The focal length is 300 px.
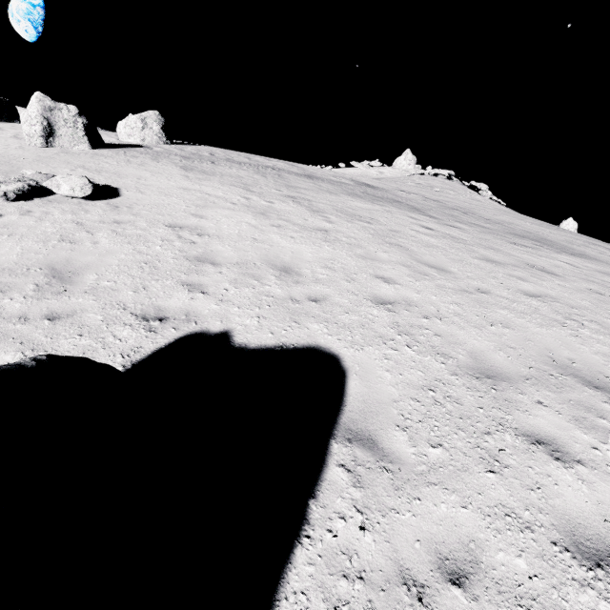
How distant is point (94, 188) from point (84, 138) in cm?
987

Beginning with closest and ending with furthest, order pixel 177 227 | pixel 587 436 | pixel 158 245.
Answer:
1. pixel 587 436
2. pixel 158 245
3. pixel 177 227

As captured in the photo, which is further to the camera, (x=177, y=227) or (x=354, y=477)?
(x=177, y=227)

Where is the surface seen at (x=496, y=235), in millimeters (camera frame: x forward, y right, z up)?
(12898, 8082, 2922)

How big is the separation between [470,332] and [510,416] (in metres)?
1.88

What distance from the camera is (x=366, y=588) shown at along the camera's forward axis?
7.83 feet

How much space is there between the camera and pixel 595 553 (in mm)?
2748

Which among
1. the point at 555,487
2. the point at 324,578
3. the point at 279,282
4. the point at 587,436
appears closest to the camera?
the point at 324,578

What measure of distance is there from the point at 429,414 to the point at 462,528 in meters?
1.25

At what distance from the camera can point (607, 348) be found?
5.71 meters

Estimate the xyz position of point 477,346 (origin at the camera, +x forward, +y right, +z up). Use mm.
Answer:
(5211, 2939, -708)

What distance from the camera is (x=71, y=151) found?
49.7 ft

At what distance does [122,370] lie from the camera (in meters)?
3.92

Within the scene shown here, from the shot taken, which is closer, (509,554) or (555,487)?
(509,554)

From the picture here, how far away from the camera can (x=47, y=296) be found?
5023 mm

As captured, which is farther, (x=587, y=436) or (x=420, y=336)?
(x=420, y=336)

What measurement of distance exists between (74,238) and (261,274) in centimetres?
439

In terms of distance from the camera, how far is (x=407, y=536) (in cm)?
271

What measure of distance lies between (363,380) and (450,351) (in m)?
1.79

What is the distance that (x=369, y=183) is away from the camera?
20688 mm

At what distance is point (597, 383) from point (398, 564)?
4.50m

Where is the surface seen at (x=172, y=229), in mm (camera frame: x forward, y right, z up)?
(8023, -3473, 1993)

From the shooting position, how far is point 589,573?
2.62 metres
